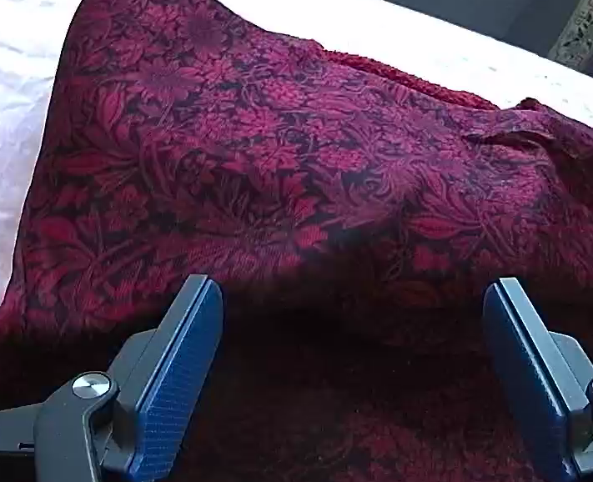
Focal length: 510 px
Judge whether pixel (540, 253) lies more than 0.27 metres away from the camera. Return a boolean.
false
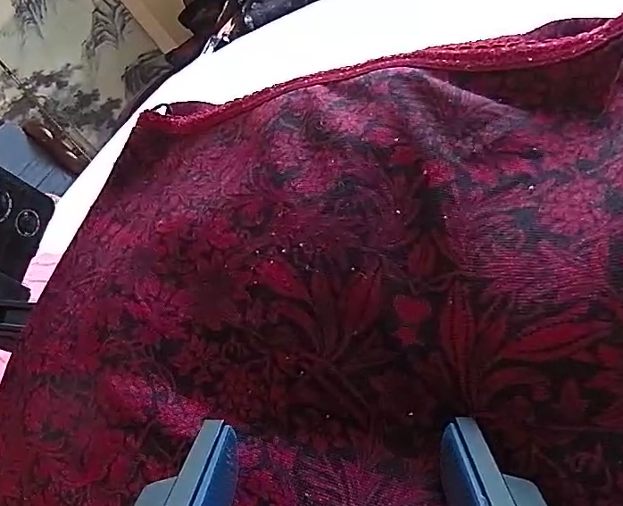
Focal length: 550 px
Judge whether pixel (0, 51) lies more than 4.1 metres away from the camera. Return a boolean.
false
